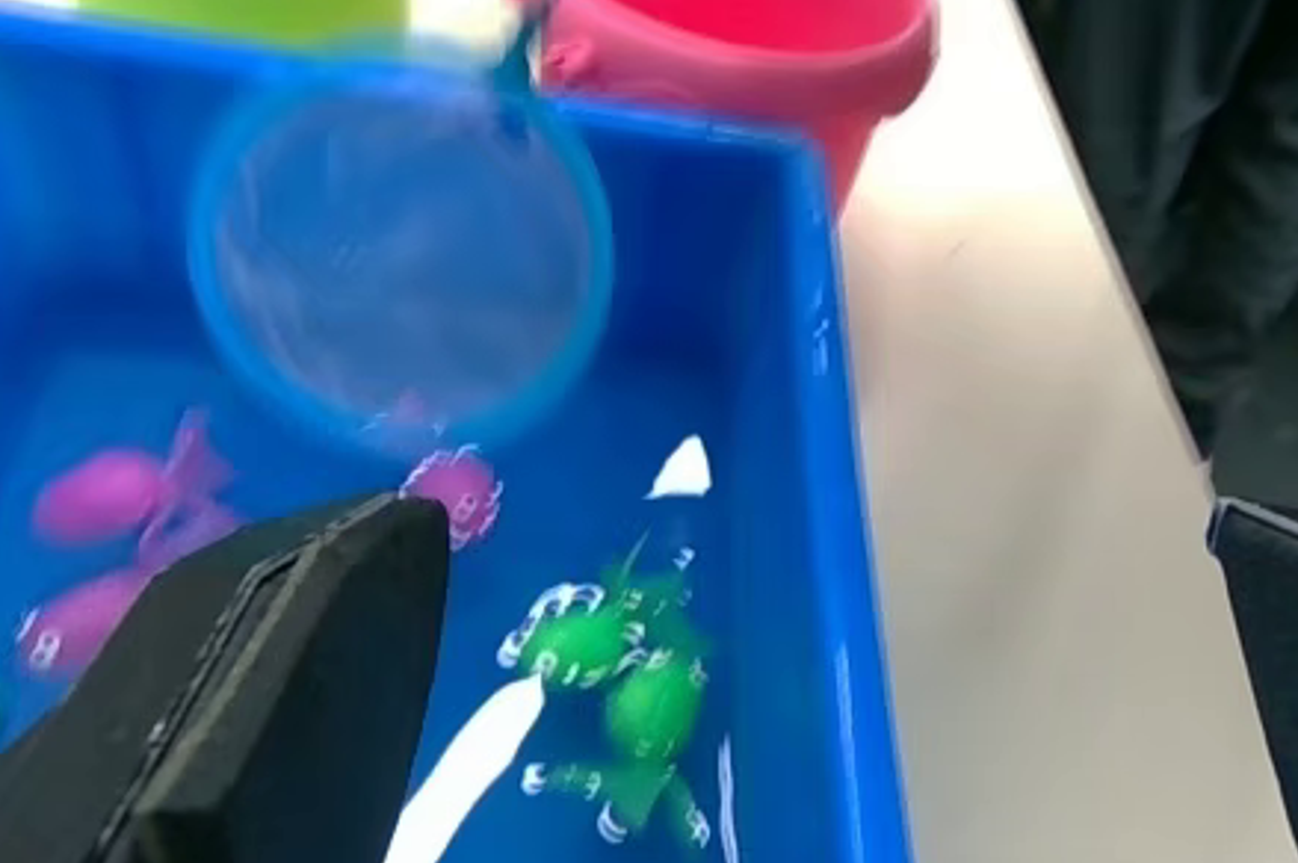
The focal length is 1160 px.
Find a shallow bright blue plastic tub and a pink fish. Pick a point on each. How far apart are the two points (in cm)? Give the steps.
Shallow bright blue plastic tub: at (28, 146), depth ≈ 22.5 cm
Pink fish: at (450, 477), depth ≈ 22.4 cm
Difference in the image plane ≈ 10.8 cm
Depth difference = 22.5 - 22.4 = 0.1 cm
Straight-line distance = √(difference in the image plane² + depth difference²) = √(10.8² + 0.1²) = 10.8 cm
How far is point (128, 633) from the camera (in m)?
0.07
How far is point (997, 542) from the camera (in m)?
0.28
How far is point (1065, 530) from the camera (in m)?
0.30
